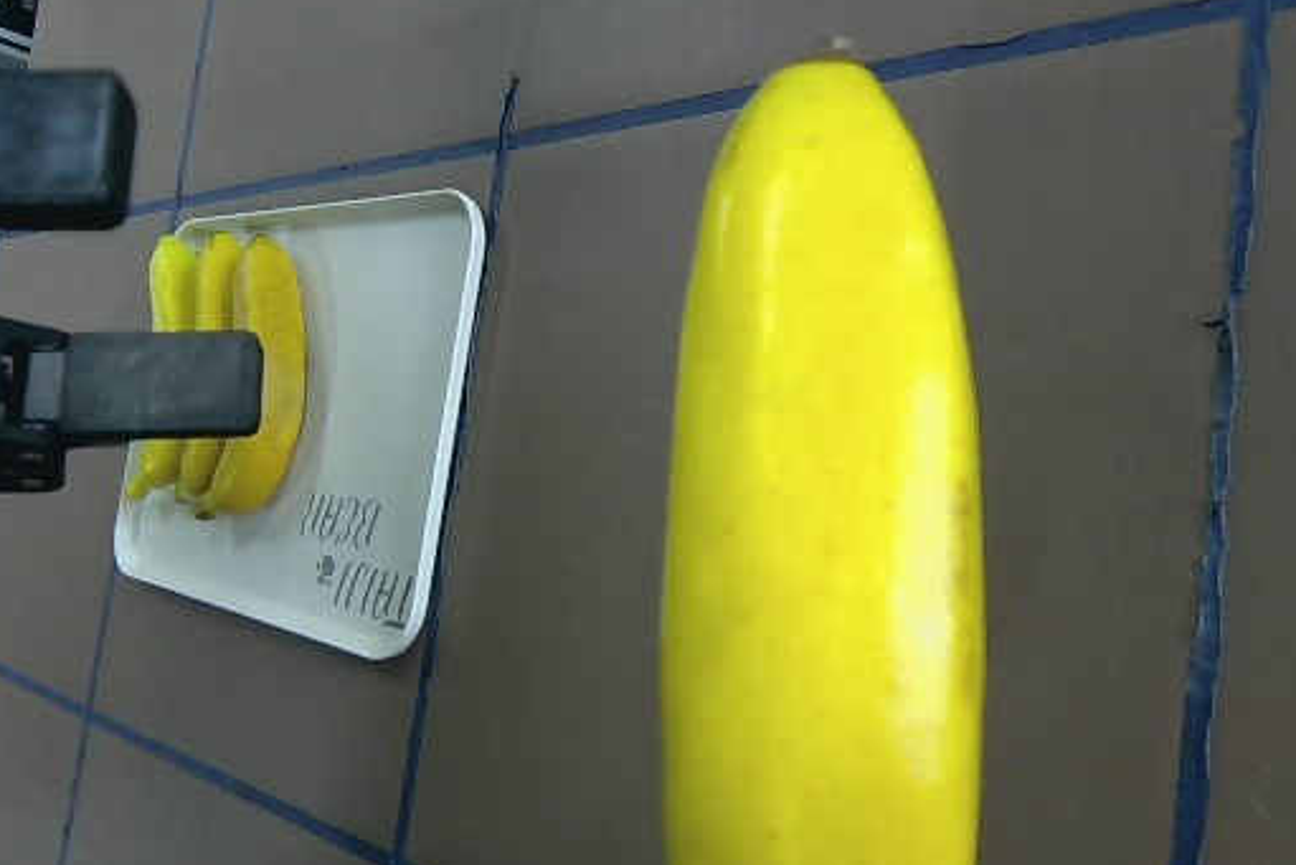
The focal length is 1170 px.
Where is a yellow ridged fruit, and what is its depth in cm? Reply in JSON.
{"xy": [822, 579], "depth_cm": 11.9}
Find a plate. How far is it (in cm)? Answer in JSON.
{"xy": [333, 564], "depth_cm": 70.2}
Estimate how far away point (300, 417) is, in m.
0.75
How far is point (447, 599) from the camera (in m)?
0.63
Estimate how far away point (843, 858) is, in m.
0.12
